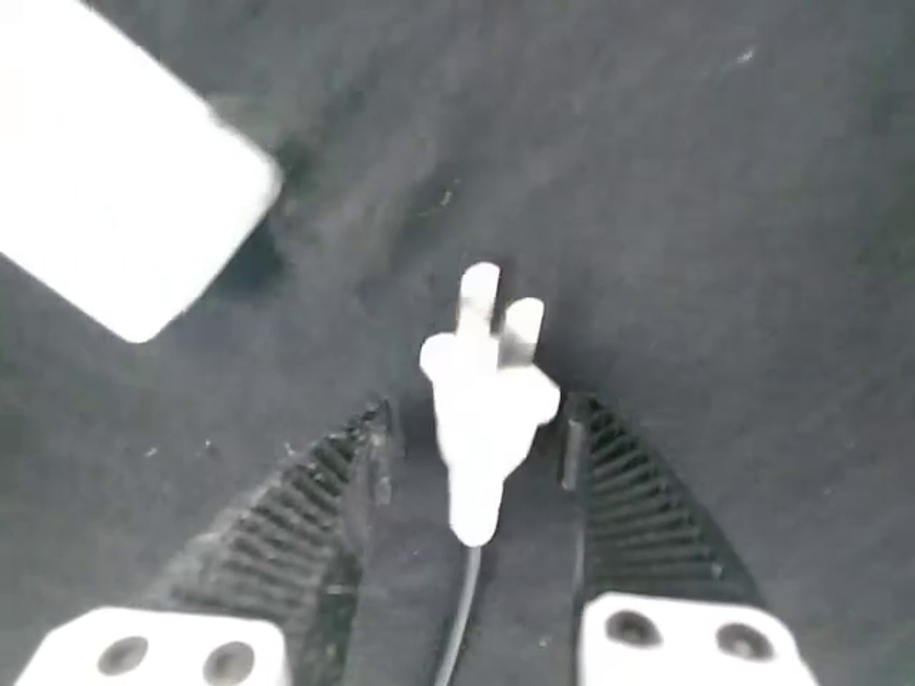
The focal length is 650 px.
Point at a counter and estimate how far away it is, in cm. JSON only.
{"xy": [715, 172], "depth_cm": 10.2}
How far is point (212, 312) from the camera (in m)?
0.114
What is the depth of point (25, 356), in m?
0.118
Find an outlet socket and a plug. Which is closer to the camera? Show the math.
Outlet socket: at (122, 186), depth ≈ 8.8 cm
Plug: at (483, 383), depth ≈ 11.1 cm
Comparison: 8.8 < 11.1
Closer to the camera: outlet socket
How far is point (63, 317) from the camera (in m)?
0.115
